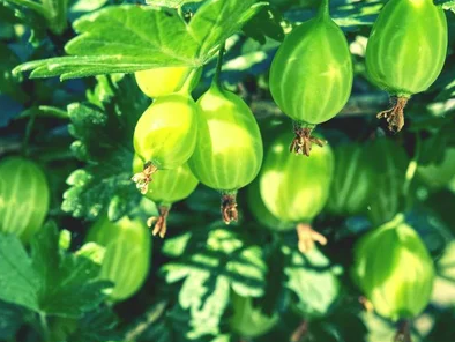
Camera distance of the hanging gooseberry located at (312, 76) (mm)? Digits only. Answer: 242
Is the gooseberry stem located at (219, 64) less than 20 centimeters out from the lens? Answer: no
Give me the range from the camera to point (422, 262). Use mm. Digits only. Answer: 305
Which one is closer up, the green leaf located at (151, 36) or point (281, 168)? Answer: green leaf located at (151, 36)
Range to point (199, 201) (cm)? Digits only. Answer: 32.7
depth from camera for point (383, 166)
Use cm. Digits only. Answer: 32.2
